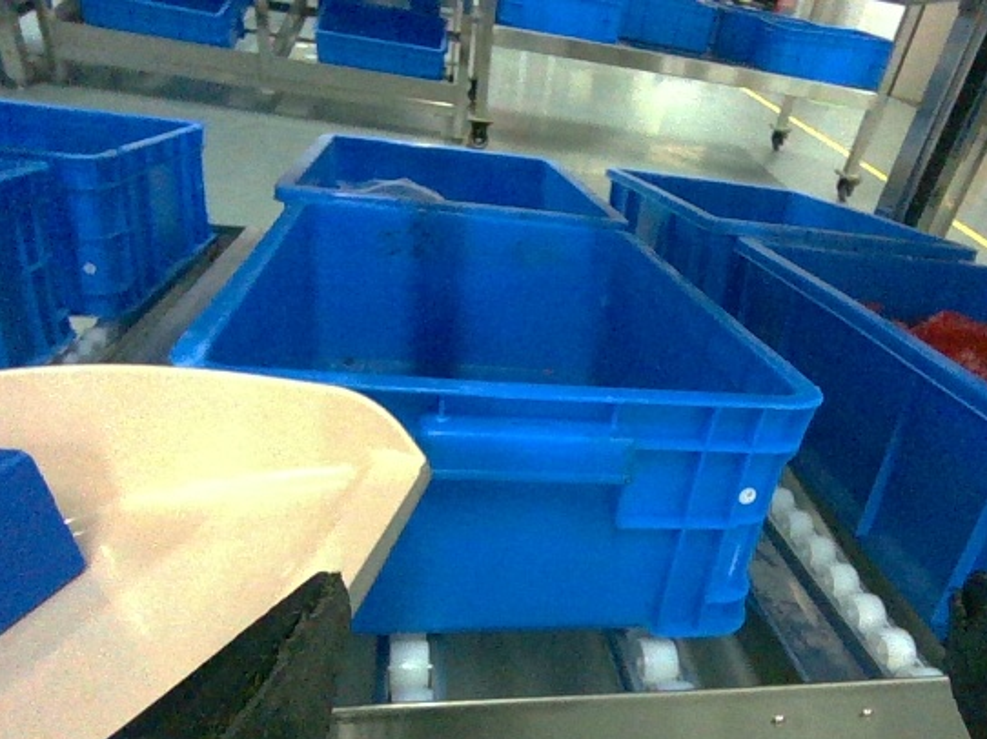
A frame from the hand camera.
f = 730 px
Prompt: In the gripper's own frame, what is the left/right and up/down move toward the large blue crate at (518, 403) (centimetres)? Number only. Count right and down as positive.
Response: [-3.4, 7.8]

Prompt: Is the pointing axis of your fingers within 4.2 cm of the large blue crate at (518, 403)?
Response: No.

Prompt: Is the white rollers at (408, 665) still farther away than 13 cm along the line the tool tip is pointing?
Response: Yes.

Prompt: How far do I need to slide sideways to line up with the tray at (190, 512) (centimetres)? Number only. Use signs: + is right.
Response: -15.3

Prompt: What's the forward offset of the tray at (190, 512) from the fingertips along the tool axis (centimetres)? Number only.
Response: 14.7

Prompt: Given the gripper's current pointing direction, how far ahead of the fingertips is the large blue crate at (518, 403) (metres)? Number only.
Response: 0.225

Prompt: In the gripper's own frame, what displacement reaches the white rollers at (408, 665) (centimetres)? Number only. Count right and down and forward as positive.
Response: [-9.9, 23.2, 21.0]

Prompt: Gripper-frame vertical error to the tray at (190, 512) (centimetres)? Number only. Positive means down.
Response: 8.6

